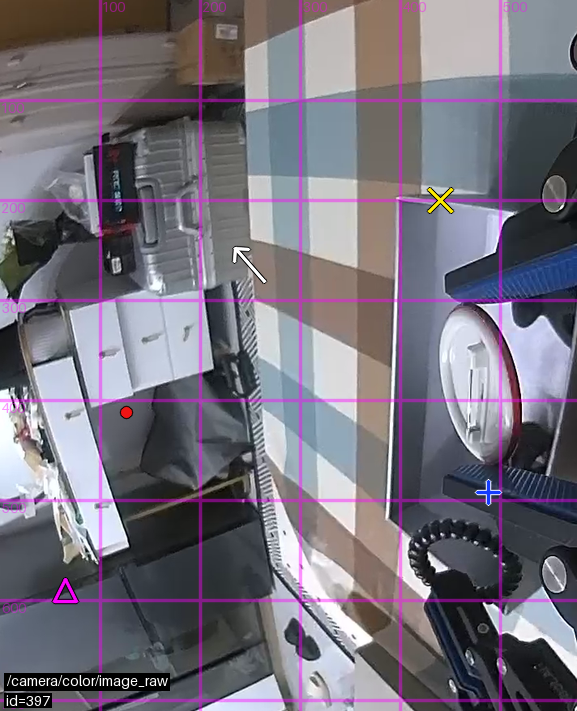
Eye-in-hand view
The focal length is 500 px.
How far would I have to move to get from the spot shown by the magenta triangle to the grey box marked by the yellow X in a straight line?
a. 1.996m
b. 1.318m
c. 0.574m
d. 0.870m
a

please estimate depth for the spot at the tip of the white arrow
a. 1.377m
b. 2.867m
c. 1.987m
a

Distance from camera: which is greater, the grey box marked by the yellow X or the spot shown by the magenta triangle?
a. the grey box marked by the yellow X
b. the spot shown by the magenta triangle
b

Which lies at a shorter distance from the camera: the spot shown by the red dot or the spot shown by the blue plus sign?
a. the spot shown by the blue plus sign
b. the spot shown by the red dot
a

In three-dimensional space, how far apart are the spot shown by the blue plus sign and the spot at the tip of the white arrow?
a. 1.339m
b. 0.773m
a

